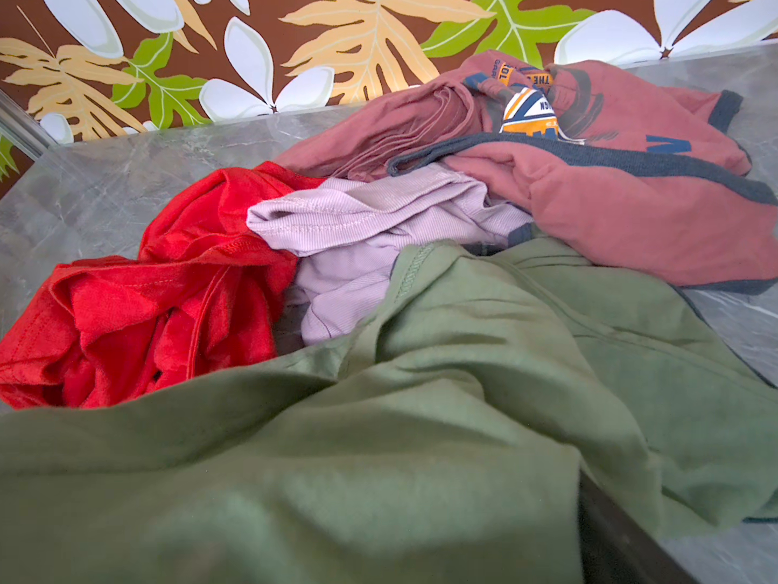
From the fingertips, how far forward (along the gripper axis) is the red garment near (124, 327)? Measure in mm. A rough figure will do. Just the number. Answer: 113
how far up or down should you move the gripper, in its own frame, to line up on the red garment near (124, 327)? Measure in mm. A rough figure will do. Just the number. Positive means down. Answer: +30
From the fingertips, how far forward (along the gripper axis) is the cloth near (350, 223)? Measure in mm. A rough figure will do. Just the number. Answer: 163
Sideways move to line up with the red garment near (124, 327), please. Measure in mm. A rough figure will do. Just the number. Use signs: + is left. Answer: +154
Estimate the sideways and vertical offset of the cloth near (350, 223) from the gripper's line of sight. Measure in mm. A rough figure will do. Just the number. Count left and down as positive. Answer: [+27, -10]
